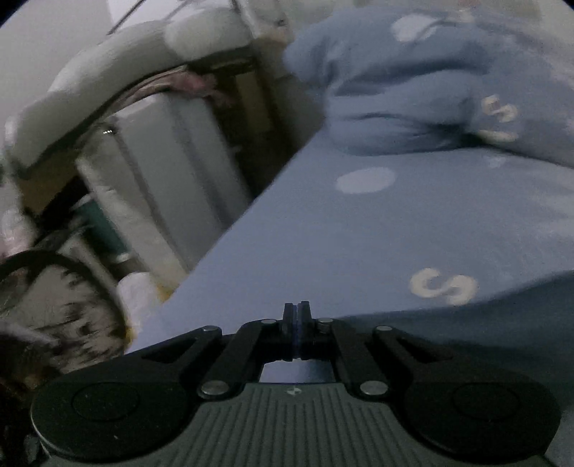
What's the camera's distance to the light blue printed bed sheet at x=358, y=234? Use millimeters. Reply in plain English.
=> The depth of the light blue printed bed sheet at x=358, y=234 is 257 mm.
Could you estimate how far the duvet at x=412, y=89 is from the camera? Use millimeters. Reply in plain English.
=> The duvet at x=412, y=89 sits 370 mm from the camera.
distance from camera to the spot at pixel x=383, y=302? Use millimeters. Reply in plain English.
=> In this image, the depth of the spot at pixel x=383, y=302 is roughly 186 mm.
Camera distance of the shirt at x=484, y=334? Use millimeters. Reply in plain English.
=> From the lens, the shirt at x=484, y=334 is about 134 mm away.
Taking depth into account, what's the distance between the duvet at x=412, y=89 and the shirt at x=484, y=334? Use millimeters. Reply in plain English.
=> The distance from the duvet at x=412, y=89 to the shirt at x=484, y=334 is 408 mm.
